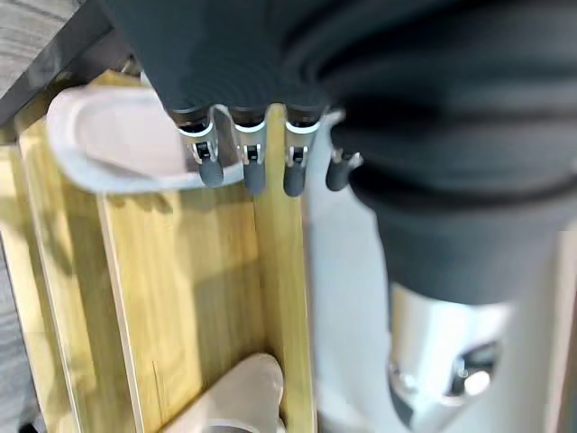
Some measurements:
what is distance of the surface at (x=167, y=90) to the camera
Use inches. 3.2 in.
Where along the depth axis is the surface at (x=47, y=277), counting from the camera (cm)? 34.7 cm.
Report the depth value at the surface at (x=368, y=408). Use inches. 16.5 in.
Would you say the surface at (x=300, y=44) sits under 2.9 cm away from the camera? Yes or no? No.
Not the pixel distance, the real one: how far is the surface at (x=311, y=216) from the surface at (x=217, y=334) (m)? 0.204 m.
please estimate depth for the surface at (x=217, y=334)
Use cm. 36.3 cm.
